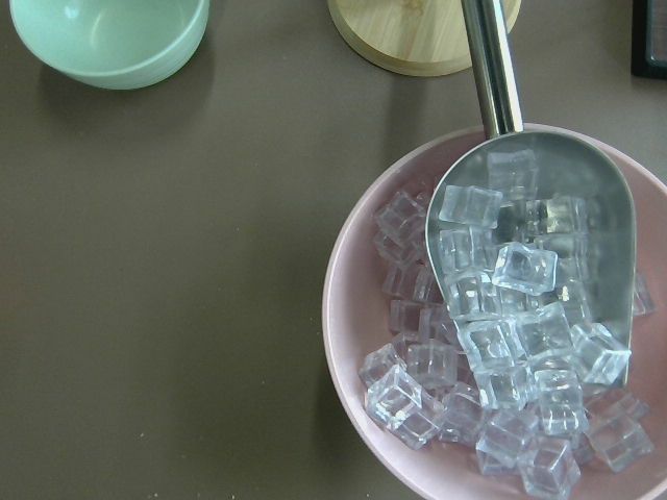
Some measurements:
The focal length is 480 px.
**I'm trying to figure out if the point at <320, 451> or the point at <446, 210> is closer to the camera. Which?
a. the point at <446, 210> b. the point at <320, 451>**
a. the point at <446, 210>

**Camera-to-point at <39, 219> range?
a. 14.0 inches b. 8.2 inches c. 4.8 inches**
a. 14.0 inches

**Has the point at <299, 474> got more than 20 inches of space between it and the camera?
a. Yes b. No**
b. No

